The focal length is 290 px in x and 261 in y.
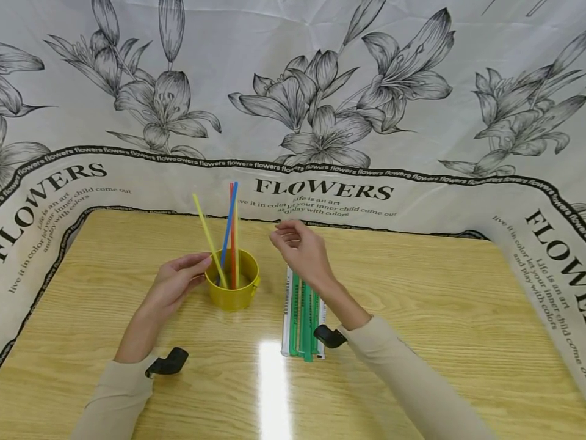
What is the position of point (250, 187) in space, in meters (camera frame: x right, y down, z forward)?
(-0.090, -0.076, 0.619)

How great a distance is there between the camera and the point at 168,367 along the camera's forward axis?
399 millimetres

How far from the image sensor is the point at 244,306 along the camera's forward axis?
1.903 ft

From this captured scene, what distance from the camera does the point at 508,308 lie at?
26.87 inches

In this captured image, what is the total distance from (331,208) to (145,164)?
1.388 ft

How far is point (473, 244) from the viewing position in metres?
0.790

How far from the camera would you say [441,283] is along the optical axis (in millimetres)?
695

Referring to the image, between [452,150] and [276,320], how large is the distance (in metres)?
0.469

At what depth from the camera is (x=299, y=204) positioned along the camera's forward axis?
27.08 inches

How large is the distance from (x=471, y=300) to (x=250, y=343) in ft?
1.552

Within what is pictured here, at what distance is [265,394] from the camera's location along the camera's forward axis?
0.482m

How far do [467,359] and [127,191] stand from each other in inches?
30.57

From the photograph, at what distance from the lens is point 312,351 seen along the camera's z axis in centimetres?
54.2

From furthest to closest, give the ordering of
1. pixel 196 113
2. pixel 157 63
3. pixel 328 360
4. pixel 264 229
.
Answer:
1. pixel 264 229
2. pixel 328 360
3. pixel 196 113
4. pixel 157 63

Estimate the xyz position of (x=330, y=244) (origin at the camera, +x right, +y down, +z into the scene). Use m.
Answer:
(0.087, 0.064, 0.729)

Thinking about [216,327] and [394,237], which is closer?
[216,327]

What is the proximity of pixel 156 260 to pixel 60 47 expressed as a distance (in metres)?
0.445

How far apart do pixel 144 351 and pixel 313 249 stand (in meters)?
0.294

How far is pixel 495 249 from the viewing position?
0.788 meters

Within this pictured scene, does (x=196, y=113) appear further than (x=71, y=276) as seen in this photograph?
No

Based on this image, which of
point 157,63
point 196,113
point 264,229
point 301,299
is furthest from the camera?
point 264,229

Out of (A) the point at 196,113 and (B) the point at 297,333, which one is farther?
(B) the point at 297,333

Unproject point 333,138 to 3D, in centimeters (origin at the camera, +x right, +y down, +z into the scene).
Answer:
(7.1, -16.1, 54.2)
